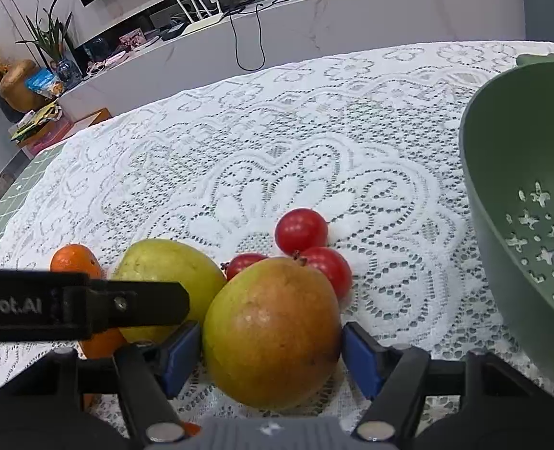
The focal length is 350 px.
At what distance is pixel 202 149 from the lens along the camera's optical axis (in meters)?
0.365

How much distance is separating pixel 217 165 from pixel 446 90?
234 mm

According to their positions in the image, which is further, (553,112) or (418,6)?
(418,6)

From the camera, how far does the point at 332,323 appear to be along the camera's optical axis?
0.436 ft

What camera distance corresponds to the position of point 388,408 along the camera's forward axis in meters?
0.063

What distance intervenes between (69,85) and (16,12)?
2.344 feet

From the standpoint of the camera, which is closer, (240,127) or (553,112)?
(553,112)

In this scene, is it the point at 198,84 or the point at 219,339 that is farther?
the point at 198,84

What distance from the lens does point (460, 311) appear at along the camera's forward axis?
164 mm

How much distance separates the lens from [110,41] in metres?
1.783

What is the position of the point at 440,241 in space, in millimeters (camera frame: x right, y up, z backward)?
(96, -9, -196)

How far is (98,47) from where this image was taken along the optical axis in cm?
181.6

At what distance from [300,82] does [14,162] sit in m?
2.706

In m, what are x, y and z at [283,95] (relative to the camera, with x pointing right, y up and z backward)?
(0.007, 0.147, -0.390)

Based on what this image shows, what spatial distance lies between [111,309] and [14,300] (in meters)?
0.044

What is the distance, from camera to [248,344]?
0.121 meters

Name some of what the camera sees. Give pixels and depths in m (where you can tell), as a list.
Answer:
- yellow-green apple (167, 276)
- red-yellow apple (272, 333): 0.122 m

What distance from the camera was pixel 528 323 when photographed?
0.092 m
